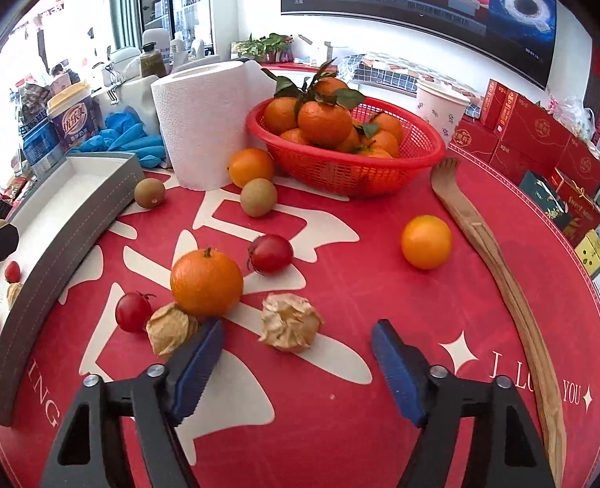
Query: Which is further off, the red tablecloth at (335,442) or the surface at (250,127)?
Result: The farther one is the surface at (250,127).
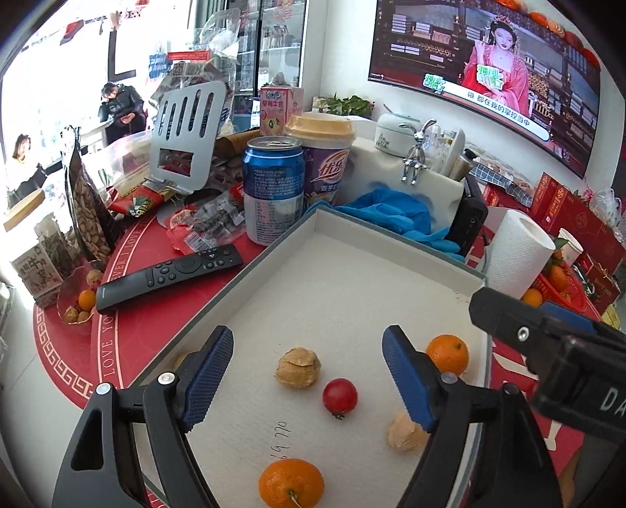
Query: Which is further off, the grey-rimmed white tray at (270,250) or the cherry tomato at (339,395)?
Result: The farther one is the grey-rimmed white tray.
